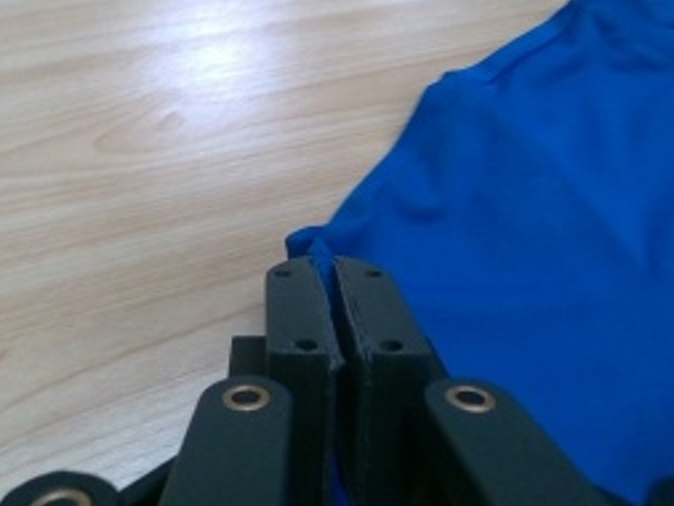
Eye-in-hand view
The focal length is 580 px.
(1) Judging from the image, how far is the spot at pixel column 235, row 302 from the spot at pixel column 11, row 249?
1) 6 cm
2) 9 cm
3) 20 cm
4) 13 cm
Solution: 1
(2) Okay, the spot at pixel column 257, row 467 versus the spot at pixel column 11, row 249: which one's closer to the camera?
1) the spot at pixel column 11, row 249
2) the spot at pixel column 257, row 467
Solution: 2
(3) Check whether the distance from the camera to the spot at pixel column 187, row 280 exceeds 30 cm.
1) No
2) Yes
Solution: 1
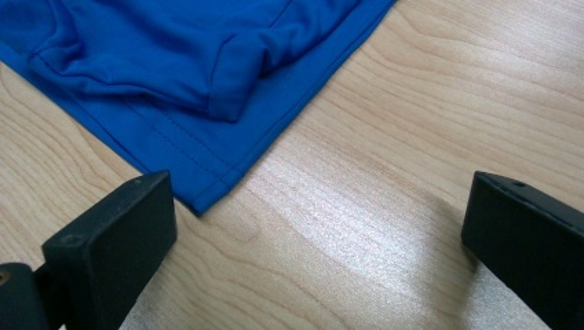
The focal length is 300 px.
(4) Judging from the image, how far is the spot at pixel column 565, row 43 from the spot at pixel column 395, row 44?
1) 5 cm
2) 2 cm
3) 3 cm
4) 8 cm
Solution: 4
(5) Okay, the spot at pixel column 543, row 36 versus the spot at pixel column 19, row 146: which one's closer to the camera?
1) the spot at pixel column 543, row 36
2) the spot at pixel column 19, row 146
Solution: 2
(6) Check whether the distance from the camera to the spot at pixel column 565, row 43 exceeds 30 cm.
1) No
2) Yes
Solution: 1
